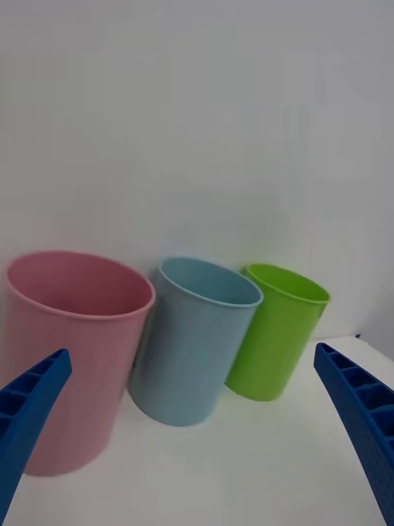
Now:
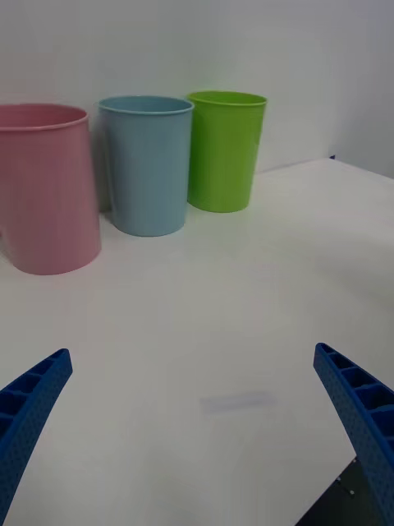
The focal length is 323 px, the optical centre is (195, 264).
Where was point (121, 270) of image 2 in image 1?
[132, 485]
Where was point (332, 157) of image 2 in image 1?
[358, 336]
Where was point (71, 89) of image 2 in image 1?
[134, 245]
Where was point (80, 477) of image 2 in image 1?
out of view
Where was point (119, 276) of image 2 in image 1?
[129, 498]
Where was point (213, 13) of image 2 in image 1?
[288, 202]
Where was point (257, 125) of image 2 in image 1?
[315, 319]
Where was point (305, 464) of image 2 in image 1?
out of view
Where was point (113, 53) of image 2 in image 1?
[188, 220]
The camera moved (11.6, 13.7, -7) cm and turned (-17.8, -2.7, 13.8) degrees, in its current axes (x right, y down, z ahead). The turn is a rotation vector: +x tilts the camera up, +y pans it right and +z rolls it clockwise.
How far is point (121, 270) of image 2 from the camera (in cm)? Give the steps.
Match in image 1: (132, 485)
Lens distortion: small
Without the rotation = (132, 485) rotated by (17.8, 2.7, -13.8) degrees = (191, 366)
Parallax in y = 366 - 270 = 96 px
Pixels from centre = 366 - 264 = 102 px
Depth = (focal length × move down - pixels from centre × move ahead) / parallax = (323 × 13.7 - 102 × (-7)) / 96 = (4425.1 - (-714)) / 96 = 5139.1 / 96 = 53.5 cm
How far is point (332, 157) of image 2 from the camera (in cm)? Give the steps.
Match in image 1: (358, 336)
Lens distortion: small
Without the rotation = (358, 336) rotated by (17.8, 2.7, -13.8) degrees = (378, 192)
Parallax in x = 378 - 332 = 46 px
Pixels from centre = 378 - 195 = 183 px
Depth = (focal length × move right - pixels from centre × move ahead) / parallax = (323 × 11.6 - 183 × (-7)) / 46 = (3746.8 - (-1281)) / 46 = 5027.8 / 46 = 109.3 cm
